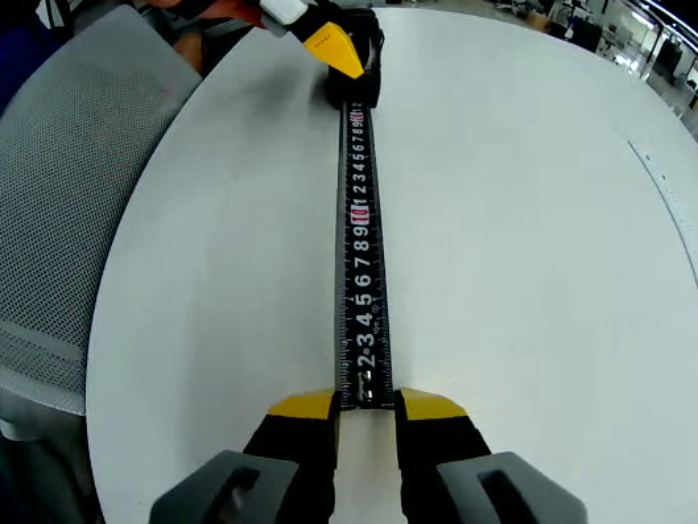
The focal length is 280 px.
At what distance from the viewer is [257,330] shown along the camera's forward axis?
146mm

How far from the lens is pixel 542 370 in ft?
0.395

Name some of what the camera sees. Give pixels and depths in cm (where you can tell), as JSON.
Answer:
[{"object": "case", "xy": [368, 86], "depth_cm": 19.8}, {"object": "blade", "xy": [362, 239], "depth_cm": 14.6}, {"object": "grey mesh chair", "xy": [46, 199]}]

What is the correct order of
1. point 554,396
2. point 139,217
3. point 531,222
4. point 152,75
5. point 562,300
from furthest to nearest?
1. point 152,75
2. point 139,217
3. point 531,222
4. point 562,300
5. point 554,396

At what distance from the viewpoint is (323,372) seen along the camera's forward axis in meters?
0.134

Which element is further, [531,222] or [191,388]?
[531,222]

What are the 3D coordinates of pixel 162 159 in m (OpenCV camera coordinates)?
(-0.190, -0.103, 0.225)

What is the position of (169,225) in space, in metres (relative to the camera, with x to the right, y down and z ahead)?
(-0.140, -0.028, 0.185)

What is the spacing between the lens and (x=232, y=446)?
0.388 ft

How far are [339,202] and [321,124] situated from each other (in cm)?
9.4

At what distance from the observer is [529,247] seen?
6.00 inches

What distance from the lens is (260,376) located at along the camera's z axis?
135 millimetres

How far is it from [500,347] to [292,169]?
0.179 meters

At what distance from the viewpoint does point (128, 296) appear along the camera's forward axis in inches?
6.39

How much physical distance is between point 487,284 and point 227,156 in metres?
0.219

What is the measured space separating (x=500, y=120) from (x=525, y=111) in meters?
0.048

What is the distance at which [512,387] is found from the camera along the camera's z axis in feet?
0.392
